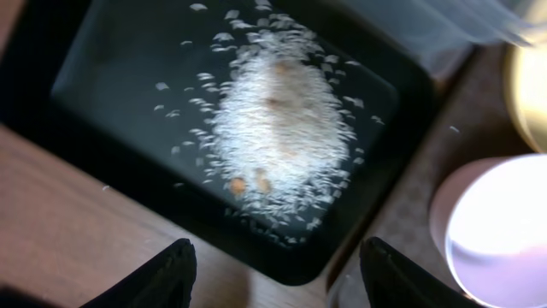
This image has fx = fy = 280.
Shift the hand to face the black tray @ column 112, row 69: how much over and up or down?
Left by 13.2 cm, then up by 3.6 cm.
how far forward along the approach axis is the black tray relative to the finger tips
~16.0 cm.
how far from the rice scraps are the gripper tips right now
~14.1 cm.
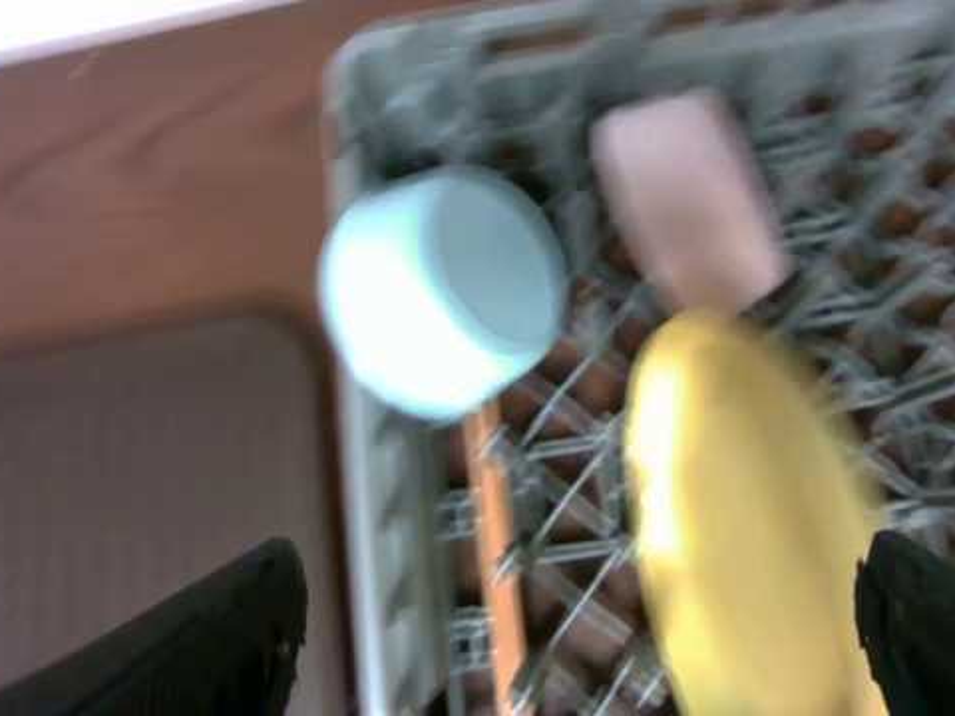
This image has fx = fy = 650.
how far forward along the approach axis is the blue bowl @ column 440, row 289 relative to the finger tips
~18.5 cm.
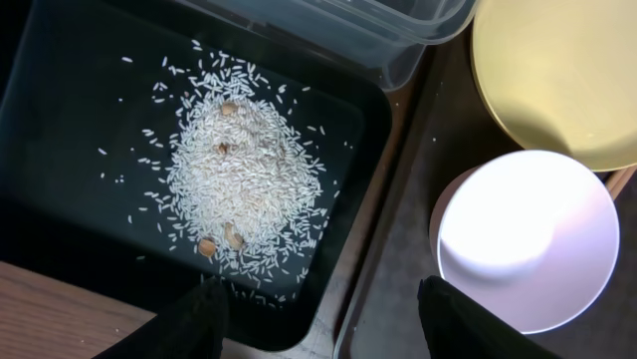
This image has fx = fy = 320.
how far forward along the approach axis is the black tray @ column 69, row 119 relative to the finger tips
~15.6 cm.
